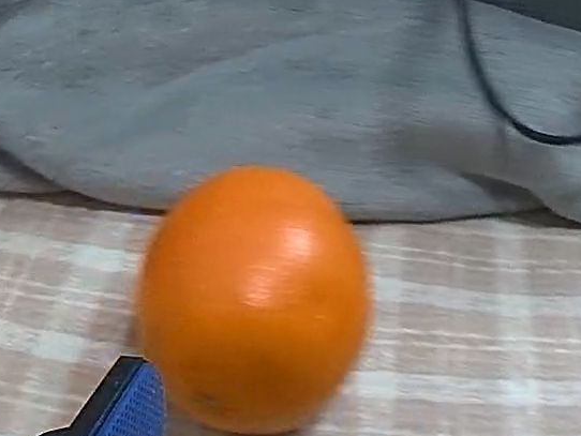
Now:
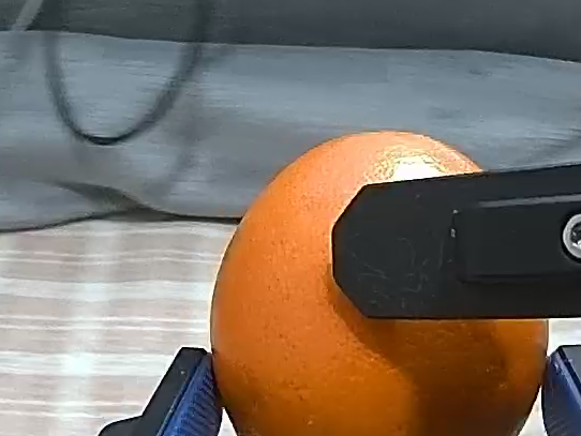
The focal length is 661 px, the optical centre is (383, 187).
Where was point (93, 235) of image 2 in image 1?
[495, 236]
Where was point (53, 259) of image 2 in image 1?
[456, 262]
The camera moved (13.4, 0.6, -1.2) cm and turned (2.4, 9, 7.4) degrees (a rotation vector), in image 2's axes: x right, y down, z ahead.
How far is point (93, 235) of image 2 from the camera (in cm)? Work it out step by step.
In image 1: (495, 236)
Lens distortion: too large to triangulate
Depth by eye: about 27.1 cm
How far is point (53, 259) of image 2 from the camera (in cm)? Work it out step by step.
In image 1: (456, 262)
Lens distortion: too large to triangulate
Depth by eye: about 25.4 cm
